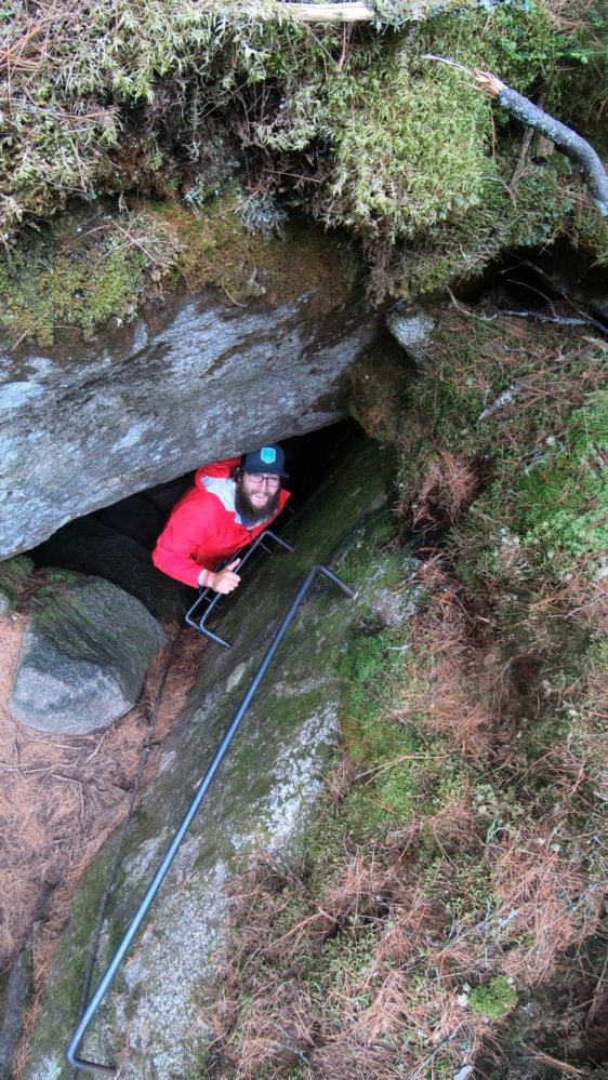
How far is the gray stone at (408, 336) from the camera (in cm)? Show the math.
Edge pixels: (389, 312), (430, 345)
True size ≈ 29.1 cm
Size in pixels = √((430 − 389)² + (345 − 312)²) = 53 px
Focal length ≈ 560 px
Depth = focal length × true size ÷ size in pixels = 560 × 29.1 ÷ 53 = 307.5 cm
